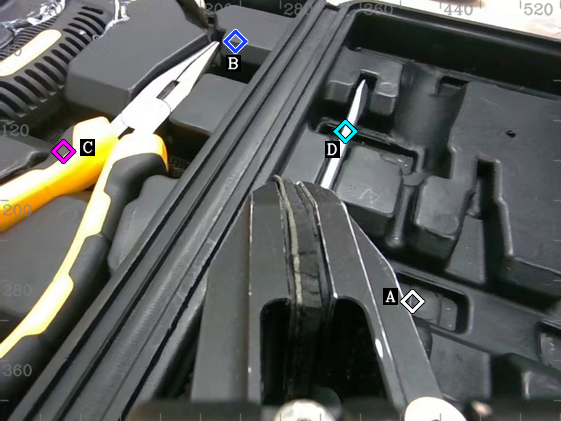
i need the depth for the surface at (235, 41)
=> ~14.9 centimetres
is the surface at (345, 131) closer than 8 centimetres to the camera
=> no
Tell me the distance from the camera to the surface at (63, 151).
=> ~11.5 centimetres
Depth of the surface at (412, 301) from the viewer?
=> ~10.5 centimetres
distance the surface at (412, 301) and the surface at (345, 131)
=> ~6.4 centimetres
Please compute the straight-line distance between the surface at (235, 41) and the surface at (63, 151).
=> ~8.3 centimetres
